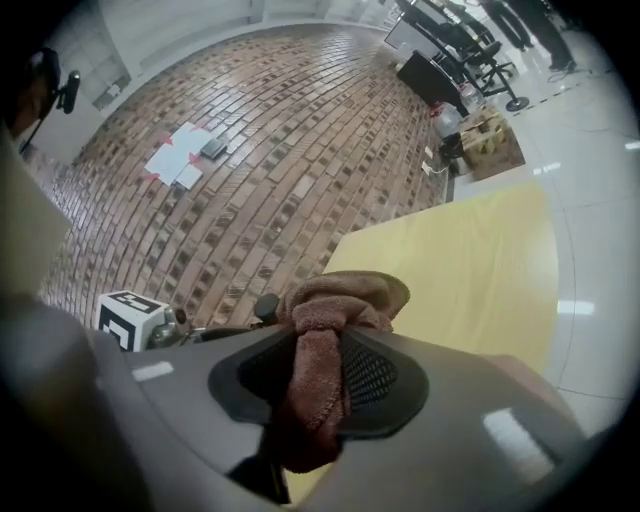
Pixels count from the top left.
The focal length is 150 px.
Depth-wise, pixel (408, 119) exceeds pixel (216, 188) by 44 centimeters.
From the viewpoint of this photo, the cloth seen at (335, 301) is 10 centimeters away.
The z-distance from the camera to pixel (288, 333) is 9 centimeters.
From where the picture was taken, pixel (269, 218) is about 57 centimeters away.
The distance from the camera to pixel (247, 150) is 54 centimeters.
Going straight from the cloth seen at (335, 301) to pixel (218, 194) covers 62 centimeters.
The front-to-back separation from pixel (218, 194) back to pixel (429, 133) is 53 centimeters.
